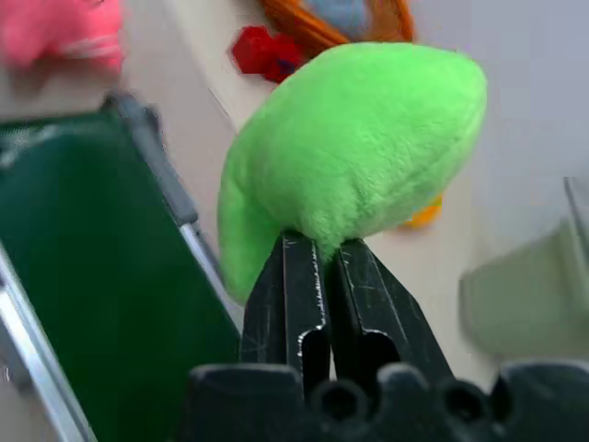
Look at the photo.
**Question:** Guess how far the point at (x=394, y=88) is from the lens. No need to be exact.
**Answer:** 9 cm

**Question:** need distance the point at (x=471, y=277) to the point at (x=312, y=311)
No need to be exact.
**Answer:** 46 cm

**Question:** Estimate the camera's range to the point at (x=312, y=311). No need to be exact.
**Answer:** 6 cm

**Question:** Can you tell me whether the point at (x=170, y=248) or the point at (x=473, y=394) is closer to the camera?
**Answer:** The point at (x=473, y=394)

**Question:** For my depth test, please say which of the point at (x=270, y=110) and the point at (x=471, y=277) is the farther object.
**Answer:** The point at (x=471, y=277)

